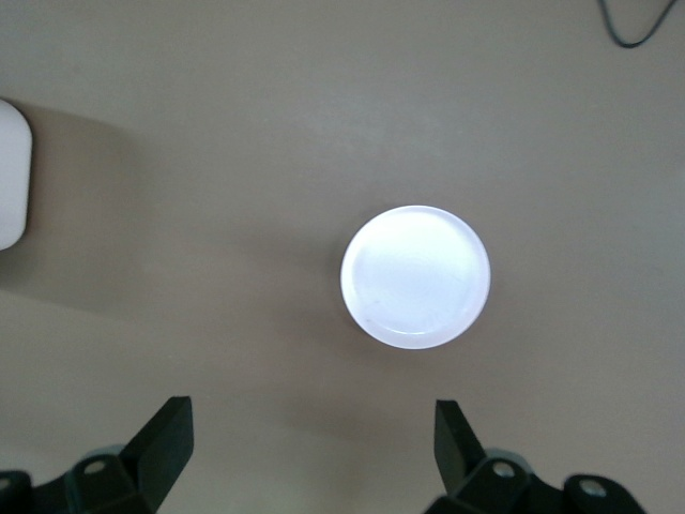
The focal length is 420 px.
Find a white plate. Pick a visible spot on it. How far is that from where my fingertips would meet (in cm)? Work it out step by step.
Where the fingertips would meet: at (318, 409), depth: about 16.4 cm
White plate: at (414, 273), depth: about 53.3 cm
Ahead = object depth - fingertip depth = 53.3 - 16.4 = 36.9 cm
Right of the fingertips: about 10.0 cm
Down from the fingertips: about -4.1 cm
Total distance = sqrt(ahead^2 + right^2 + down^2) = sqrt(36.9^2 + 10.0^2 + (-4.1)^2) = 38.5 cm
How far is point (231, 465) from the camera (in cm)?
60.4
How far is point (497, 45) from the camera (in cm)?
48.7
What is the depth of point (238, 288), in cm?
55.7
